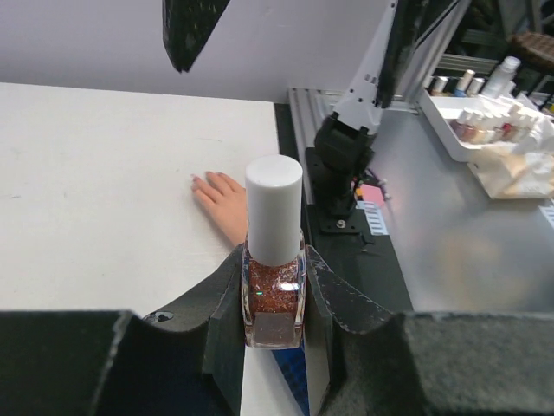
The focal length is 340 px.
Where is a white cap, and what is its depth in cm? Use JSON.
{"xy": [273, 177], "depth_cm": 9.0}
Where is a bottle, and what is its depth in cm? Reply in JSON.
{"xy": [505, 71], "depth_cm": 77.9}
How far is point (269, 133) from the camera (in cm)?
67.9
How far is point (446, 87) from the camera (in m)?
0.79
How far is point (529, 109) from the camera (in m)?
0.73
